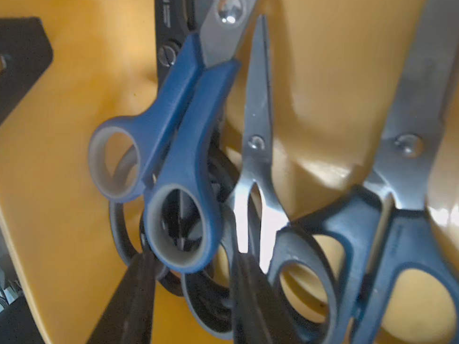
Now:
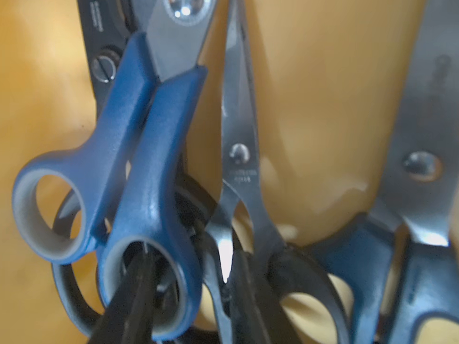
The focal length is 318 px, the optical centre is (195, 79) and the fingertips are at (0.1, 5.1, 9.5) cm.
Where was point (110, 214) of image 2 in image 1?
[158, 167]
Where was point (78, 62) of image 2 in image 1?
[143, 45]
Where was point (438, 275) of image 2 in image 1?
[414, 233]
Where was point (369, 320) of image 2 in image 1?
[357, 271]
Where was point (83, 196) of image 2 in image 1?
[140, 151]
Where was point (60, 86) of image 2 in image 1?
[121, 57]
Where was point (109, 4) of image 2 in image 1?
[177, 7]
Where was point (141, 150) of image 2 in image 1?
[186, 120]
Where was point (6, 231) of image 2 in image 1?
[73, 167]
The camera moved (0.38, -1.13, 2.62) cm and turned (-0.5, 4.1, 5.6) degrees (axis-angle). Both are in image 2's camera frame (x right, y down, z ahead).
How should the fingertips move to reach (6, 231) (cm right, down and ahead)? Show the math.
Same point in image 1: (73, 167)
Lens distortion: small
Without the rotation = (73, 167) rotated by (0.5, -4.1, -5.6) degrees = (56, 180)
Disparity in y = 180 - 231 = -51 px
Pixels from centre = 180 - 79 = 101 px
Depth = (focal length · move down - pixels from centre · move ahead) / disparity = (318 · (-1.13) - 101 · 2.62) / (-51) = (-359.34 - 264.62) / (-51) = -623.96 / (-51) = 12.2 cm
Right of the camera ≈ -7.2 cm
Down from the camera ≈ 5.4 cm
From the fingertips = (right, down, depth) - fingertips = (-7.2, 5.4, 12.2) - (0.1, 5.1, 9.5) = (-7.3, 0.3, 2.7) cm
If I closed now, would that point be between the fingertips? no
